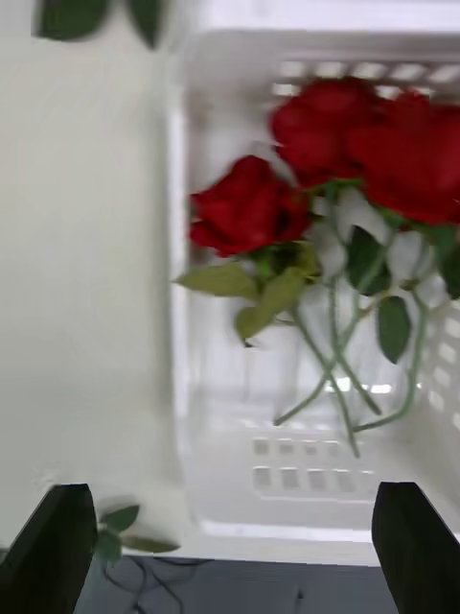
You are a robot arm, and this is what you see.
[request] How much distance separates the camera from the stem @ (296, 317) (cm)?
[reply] Somewhere near 36.8 centimeters.
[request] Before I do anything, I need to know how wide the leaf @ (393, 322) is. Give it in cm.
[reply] About 3.0 centimeters, judging by the image.
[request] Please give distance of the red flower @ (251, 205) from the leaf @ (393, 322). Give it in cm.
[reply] Looks like 18.2 centimeters.
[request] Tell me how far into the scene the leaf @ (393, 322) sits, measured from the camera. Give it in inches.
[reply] I'd say 14.1 inches.
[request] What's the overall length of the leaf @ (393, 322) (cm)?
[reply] 6.6 centimeters.
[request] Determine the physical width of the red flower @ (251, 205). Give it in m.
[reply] About 0.085 meters.
